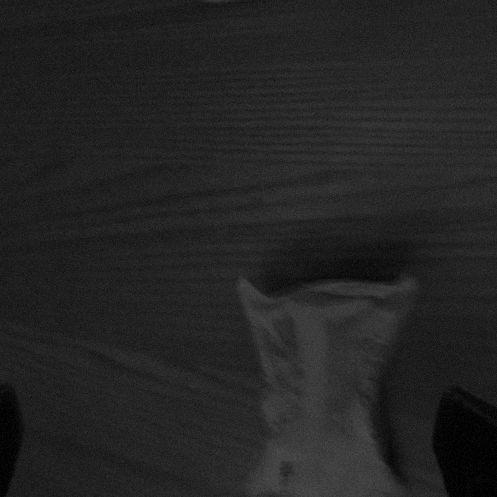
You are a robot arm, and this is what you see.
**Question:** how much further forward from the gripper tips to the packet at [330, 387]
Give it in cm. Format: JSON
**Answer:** {"answer_cm": 9.4}

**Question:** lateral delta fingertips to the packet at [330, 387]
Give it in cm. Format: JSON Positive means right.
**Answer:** {"right_cm": 5.0}

